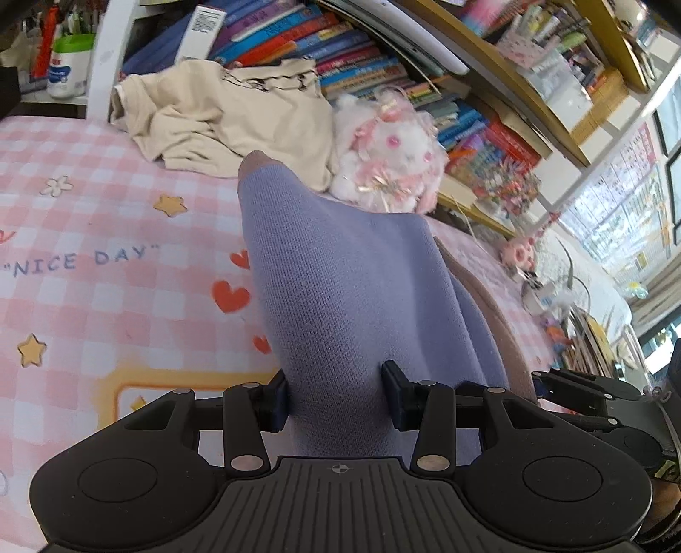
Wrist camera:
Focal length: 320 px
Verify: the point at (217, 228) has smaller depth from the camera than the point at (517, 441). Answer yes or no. no
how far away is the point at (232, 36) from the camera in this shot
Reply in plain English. Roughly 0.328 m from the viewpoint.
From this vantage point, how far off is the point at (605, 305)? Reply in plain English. Maybe 1.462 m.
